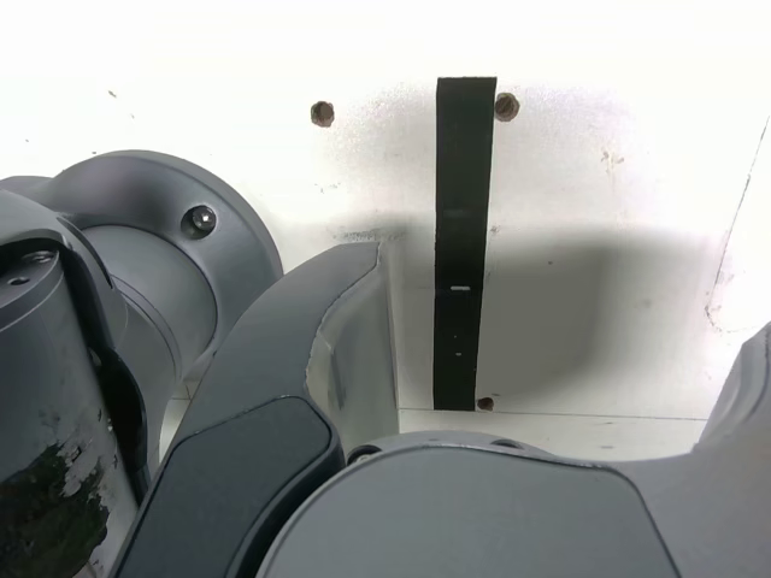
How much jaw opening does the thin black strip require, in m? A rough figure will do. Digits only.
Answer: 0.02
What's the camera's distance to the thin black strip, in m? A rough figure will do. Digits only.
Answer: 0.16
